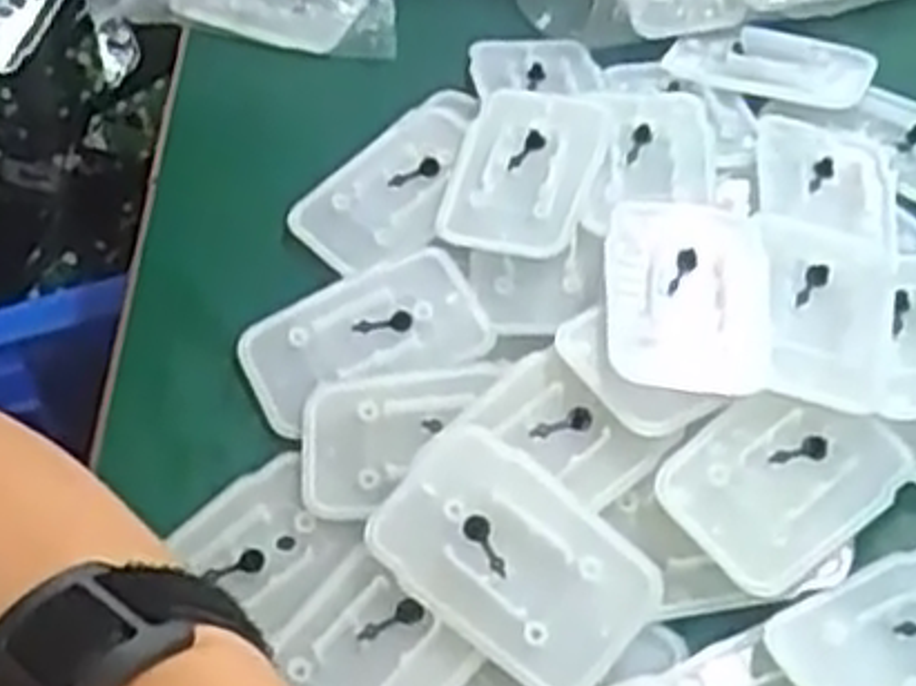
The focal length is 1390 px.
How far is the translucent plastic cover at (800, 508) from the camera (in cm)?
36.0
